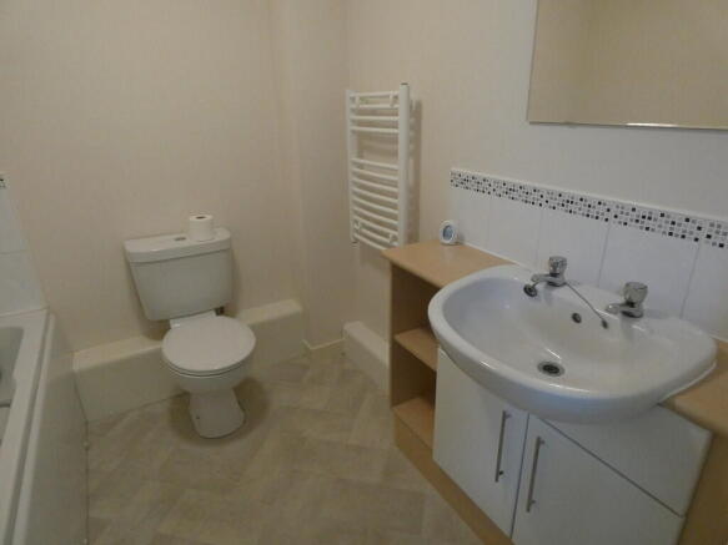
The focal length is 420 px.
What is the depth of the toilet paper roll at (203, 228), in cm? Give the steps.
Endpoints: (187, 227), (215, 227)
Physical size ≈ 13.0 cm
Size in pixels = 215 - 187 = 28 px
Distance = focal length · physical size / size in pixels = 420 · 13.0 / 28 = 195.0 cm
